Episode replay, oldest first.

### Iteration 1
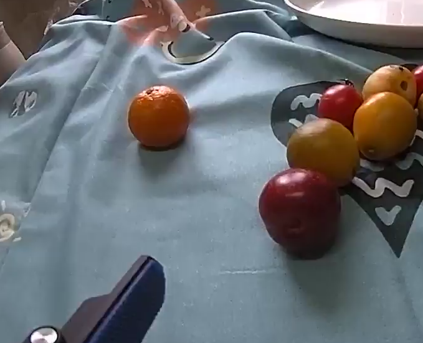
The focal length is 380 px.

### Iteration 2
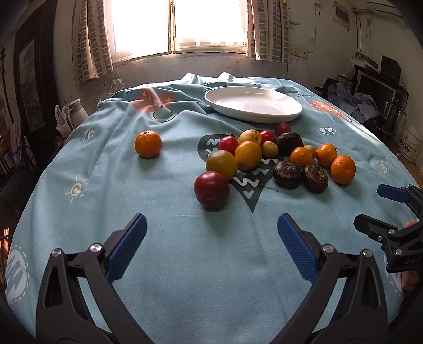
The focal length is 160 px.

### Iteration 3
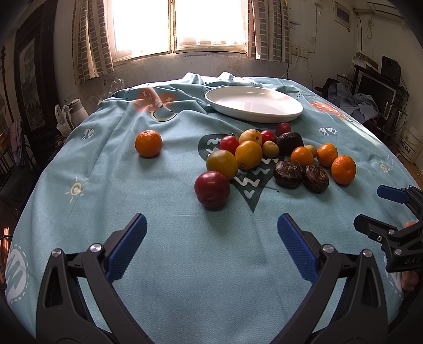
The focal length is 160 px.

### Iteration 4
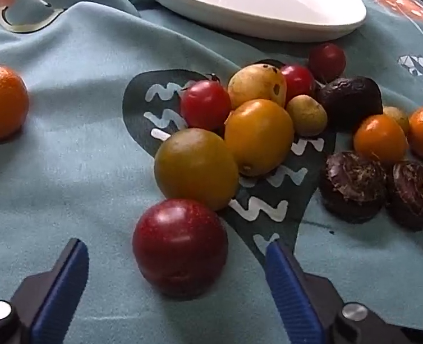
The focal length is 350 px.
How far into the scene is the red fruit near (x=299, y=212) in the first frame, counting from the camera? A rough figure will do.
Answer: It's roughly 16 cm from the lens.
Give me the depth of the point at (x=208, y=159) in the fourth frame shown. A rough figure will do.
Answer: The camera is 15 cm from the point at (x=208, y=159) in the fourth frame shown.
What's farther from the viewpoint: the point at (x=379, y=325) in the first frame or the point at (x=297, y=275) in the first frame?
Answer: That would be the point at (x=297, y=275) in the first frame.
